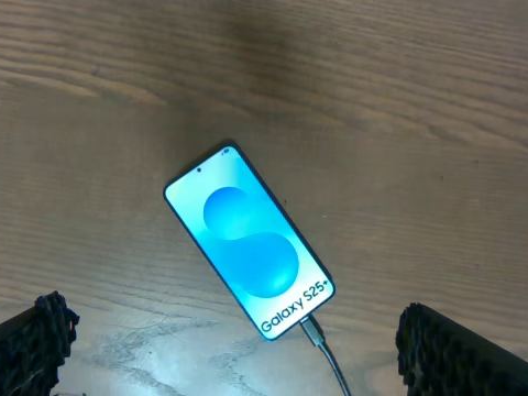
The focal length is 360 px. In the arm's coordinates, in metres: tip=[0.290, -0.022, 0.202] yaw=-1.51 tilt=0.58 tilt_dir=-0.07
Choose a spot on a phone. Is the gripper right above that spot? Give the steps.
Phone: at (245, 234)
Where the gripper would land: (212, 268)
Offset right in the image ≈ 0.027 m
Offset up in the image ≈ 0.027 m
Image right, in the arm's axes = (cos(yaw), sin(yaw)) = (cos(-1.51), sin(-1.51)) = (0.061, -0.998)
Image up, in the arm's axes = (-sin(yaw), cos(yaw)) = (0.998, 0.061)
Move = offset right × image right + offset up × image up = 0.027 × (0.061, -0.998) + 0.027 × (0.998, 0.061) = (0.029, -0.025) m
New position = tip + move = (0.290, -0.022) + (0.029, -0.025) = (0.319, -0.047) m
Distance to move = √(0.029² + (-0.025)²) = 0.038 m
Lined up (within 0.02 m)? 0.038 ≥ 0.02, so no
